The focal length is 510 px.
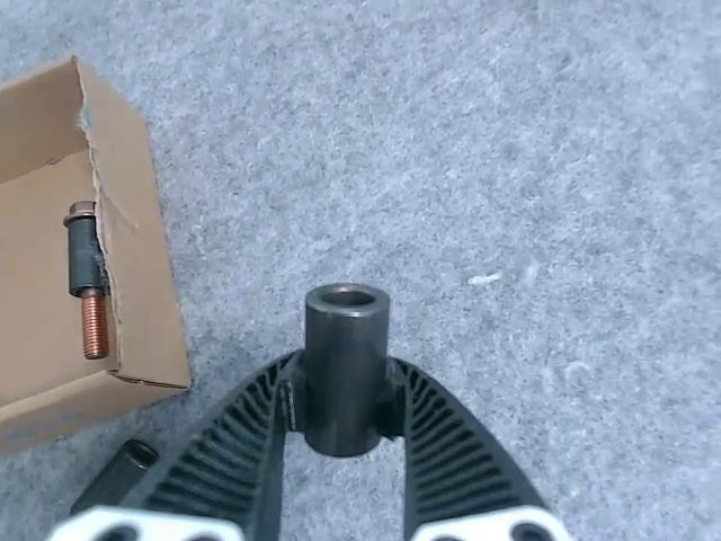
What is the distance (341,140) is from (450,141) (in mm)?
52

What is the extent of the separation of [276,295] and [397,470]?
9.0cm

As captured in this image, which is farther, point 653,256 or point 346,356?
point 653,256

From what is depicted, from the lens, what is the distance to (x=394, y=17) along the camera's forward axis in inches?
10.13

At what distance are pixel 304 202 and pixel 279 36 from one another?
98mm

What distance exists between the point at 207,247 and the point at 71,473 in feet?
0.378

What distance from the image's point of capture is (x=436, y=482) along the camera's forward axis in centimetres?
8.9

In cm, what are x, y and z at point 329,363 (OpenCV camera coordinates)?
(-1.0, 2.1, 11.7)

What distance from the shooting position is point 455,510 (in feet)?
0.270

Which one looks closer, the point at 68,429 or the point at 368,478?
the point at 368,478

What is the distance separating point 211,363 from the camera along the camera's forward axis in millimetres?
224

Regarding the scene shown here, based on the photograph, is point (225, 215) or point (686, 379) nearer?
point (686, 379)

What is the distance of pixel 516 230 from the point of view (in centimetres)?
21.3

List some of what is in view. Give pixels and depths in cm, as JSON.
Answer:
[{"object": "loose dark sleeve", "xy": [119, 464], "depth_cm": 20.4}, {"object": "box", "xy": [139, 283], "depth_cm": 20.6}]

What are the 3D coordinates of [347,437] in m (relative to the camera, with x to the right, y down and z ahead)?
(-0.006, 0.039, 0.118)

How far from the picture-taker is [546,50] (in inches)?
9.19

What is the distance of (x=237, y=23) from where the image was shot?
27.8 centimetres

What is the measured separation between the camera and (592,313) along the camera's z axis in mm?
197
